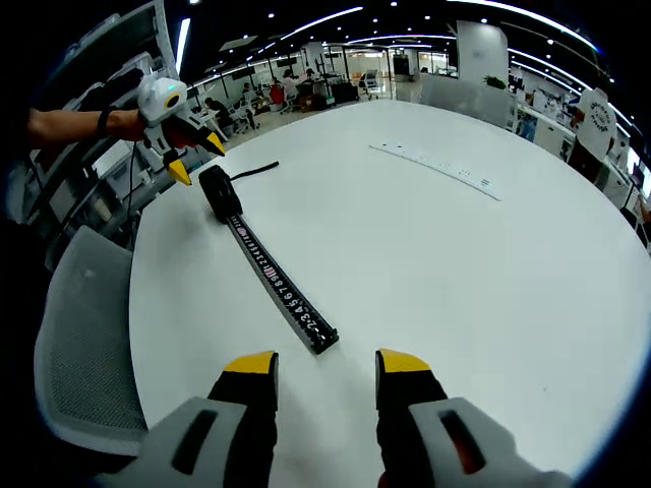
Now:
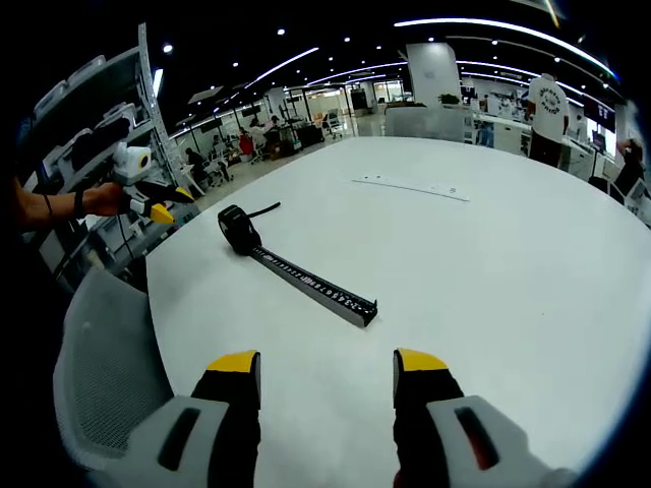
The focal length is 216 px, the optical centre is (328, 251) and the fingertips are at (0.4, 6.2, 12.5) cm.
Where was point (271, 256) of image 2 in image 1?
[245, 230]
